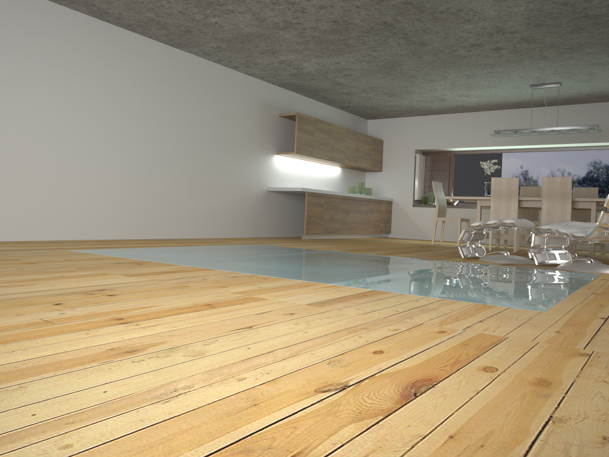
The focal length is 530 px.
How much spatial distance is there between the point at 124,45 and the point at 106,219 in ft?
6.66

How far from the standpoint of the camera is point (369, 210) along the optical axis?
993cm

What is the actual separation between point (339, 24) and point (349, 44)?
673 mm

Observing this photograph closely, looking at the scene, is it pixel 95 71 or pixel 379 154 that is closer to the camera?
pixel 95 71

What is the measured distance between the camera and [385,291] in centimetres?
273

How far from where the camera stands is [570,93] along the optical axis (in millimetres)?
8169

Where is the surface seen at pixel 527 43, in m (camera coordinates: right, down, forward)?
(2.55, -1.93, 6.03)

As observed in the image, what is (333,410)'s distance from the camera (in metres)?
1.02

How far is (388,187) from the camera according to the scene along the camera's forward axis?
35.5 ft

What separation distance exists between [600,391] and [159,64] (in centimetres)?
631

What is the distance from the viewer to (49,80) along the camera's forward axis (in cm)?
540

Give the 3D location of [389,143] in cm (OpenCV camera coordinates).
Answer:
(174, -142, 1084)

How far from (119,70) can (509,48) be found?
4569 mm

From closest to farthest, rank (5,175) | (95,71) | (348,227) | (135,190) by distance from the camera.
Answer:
(5,175)
(95,71)
(135,190)
(348,227)

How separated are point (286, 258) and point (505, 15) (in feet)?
10.7

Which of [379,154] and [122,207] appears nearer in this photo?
[122,207]

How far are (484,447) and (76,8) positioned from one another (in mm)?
5956

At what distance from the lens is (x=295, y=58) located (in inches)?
275

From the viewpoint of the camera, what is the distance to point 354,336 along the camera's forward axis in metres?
1.66

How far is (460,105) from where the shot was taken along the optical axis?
9375 millimetres

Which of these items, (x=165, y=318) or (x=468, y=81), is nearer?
(x=165, y=318)

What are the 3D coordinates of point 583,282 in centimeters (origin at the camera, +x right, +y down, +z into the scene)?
(191, 48, 361)

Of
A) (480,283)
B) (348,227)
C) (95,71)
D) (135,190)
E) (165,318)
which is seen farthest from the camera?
(348,227)
